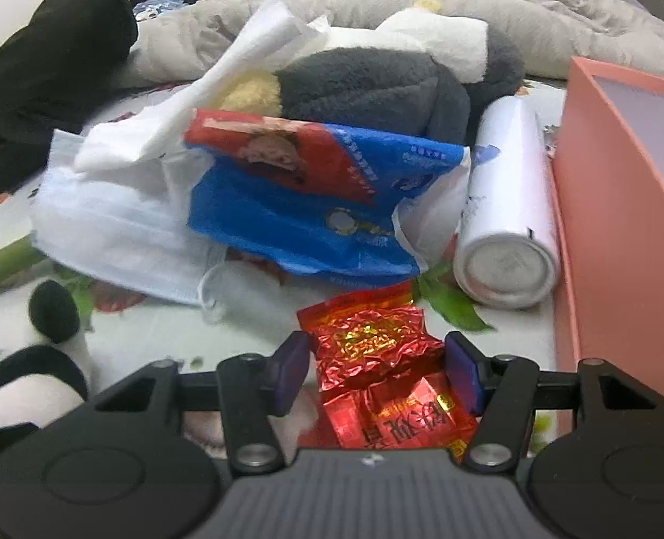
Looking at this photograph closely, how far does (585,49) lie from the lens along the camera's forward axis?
406 millimetres

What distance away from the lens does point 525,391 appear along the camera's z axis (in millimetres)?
81

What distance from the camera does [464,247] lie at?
20.1cm

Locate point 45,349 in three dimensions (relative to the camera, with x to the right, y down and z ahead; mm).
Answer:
(-143, 41, 158)

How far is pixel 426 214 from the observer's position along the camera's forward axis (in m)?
0.20

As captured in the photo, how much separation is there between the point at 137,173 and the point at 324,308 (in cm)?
15.6

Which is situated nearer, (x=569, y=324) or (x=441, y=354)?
(x=441, y=354)

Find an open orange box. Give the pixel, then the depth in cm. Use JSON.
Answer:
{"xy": [632, 234], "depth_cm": 11.8}

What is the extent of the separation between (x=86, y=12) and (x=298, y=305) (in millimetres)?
517

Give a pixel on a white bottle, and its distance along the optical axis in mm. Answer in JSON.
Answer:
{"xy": [508, 213], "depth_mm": 193}

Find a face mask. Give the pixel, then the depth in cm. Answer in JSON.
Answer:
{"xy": [110, 223], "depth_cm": 22.8}

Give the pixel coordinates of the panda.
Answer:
(40,385)

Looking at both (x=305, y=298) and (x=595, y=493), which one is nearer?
(x=595, y=493)

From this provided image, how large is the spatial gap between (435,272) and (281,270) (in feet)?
0.31

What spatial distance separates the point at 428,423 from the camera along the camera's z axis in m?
0.13

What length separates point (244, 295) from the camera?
8.73 inches

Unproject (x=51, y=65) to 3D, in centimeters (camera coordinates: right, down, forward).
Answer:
(-37.9, -25.7, 37.8)

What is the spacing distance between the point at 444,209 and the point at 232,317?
134 mm

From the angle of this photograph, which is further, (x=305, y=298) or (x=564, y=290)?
(x=305, y=298)

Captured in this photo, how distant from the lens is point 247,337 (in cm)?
21.9

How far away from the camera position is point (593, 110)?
0.17 meters

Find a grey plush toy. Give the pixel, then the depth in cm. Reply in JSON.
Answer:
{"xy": [379, 84], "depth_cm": 22.2}

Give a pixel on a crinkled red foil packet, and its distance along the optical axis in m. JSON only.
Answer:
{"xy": [368, 342], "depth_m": 0.150}
